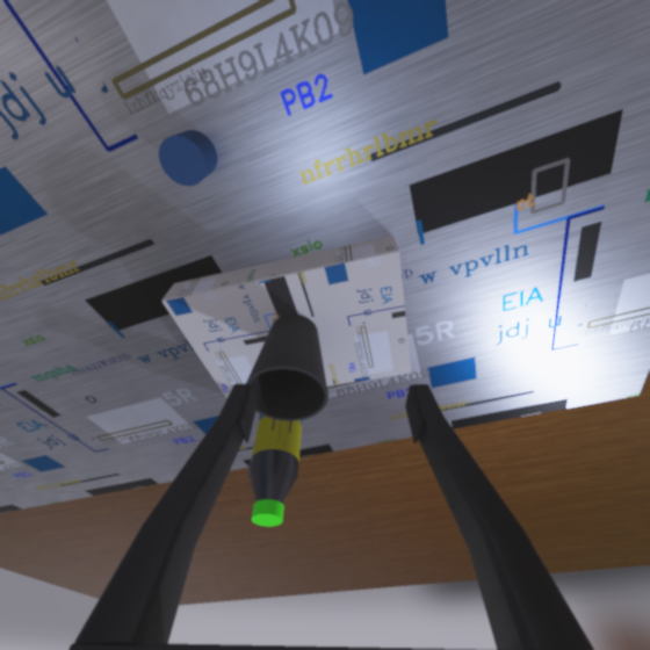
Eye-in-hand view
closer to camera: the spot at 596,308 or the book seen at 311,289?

I'd say the book seen at 311,289.

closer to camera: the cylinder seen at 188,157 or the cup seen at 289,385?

I'd say the cylinder.

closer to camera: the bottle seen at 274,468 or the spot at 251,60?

I'd say the spot at 251,60.

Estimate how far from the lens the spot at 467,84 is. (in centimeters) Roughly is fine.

Maybe 21 cm.

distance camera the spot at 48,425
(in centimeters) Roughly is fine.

That's 46 cm.

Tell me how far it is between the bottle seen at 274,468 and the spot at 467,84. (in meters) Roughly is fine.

The distance is about 0.36 m.

